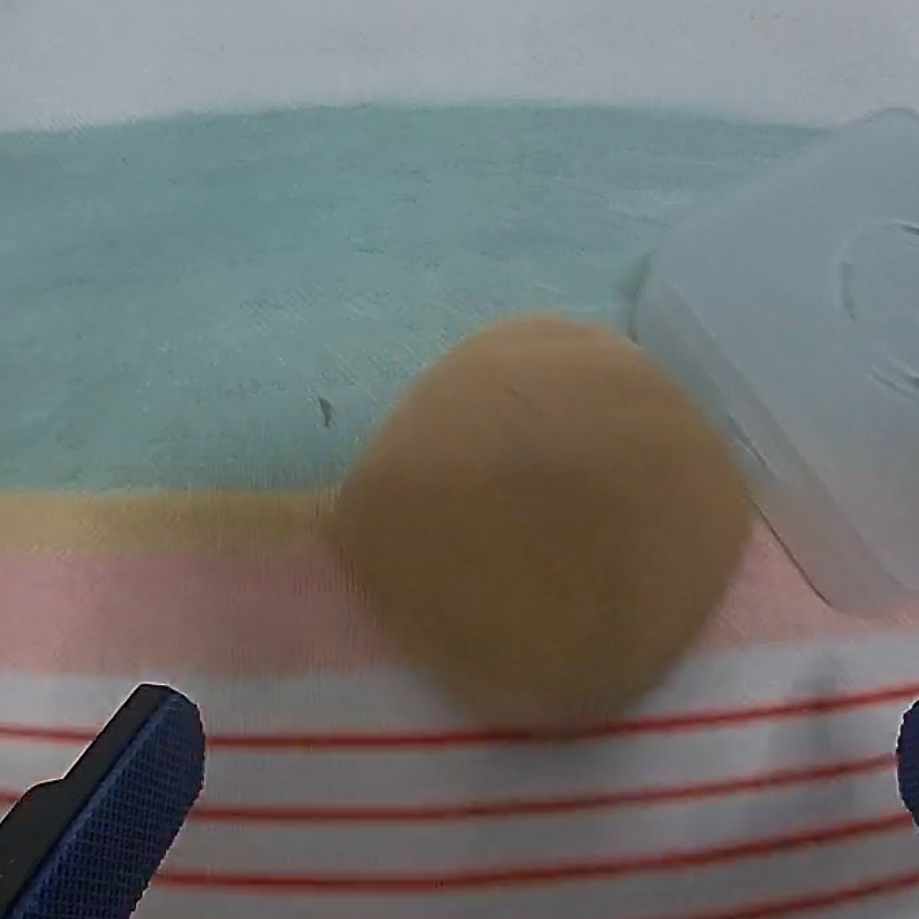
Determine whether the tan sponge puff located at <539, 513> is narrower than 3 cm.
Answer: no
How far is the striped cloth located at <280, 273> from where the picture was taken?
Answer: 15.3 cm
Can you tell how far the tan sponge puff located at <539, 513> is from the camera?
Answer: 12.9 cm
